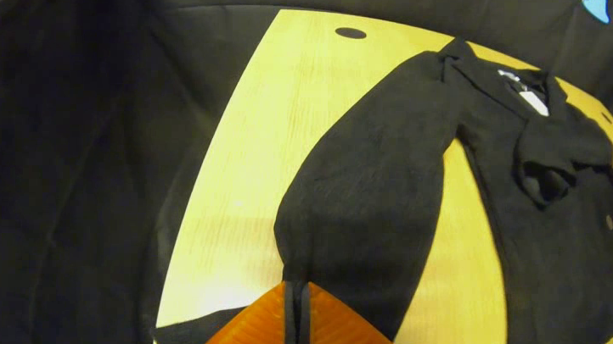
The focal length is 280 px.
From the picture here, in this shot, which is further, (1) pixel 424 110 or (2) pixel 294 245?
(1) pixel 424 110

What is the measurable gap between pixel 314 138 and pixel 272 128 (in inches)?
1.60

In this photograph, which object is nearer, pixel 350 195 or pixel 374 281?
pixel 374 281

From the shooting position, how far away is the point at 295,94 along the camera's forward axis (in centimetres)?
27.7

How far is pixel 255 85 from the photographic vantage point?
0.289 m

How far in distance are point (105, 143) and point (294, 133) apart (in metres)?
0.476

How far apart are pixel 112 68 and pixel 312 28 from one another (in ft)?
1.467

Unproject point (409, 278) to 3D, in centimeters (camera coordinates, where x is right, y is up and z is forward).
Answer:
(6.7, -7.8, 15.3)

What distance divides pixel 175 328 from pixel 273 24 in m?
0.520

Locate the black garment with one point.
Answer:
[572,248]

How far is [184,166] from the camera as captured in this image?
813mm

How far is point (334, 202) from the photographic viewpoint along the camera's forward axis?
0.185 m

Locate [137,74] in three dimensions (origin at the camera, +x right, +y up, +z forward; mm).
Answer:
(-434, 290, 552)

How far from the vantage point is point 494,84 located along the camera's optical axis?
313mm

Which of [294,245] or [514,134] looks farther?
[514,134]

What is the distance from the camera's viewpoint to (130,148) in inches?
21.95

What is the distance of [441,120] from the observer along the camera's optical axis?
248mm

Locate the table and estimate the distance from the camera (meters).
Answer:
[267, 146], 0.224 meters

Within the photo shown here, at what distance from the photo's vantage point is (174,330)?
112mm
